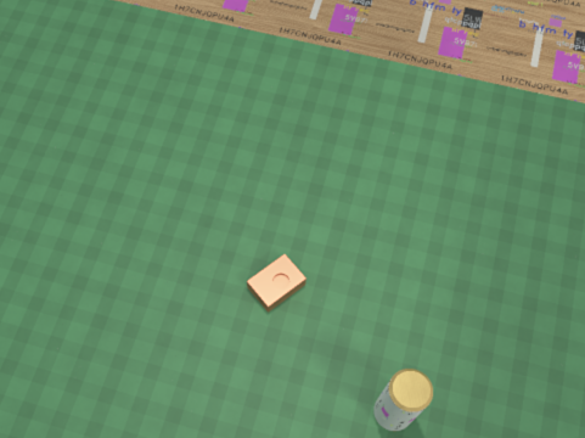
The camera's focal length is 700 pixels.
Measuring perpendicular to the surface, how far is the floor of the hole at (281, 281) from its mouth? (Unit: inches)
0.2
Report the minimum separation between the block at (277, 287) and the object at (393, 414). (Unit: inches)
7.6
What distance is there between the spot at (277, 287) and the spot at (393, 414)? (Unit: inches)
9.9
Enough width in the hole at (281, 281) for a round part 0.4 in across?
Yes
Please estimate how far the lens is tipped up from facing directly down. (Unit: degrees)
27
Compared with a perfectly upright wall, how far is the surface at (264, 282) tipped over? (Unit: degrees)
90
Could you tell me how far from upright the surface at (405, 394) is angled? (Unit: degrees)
90
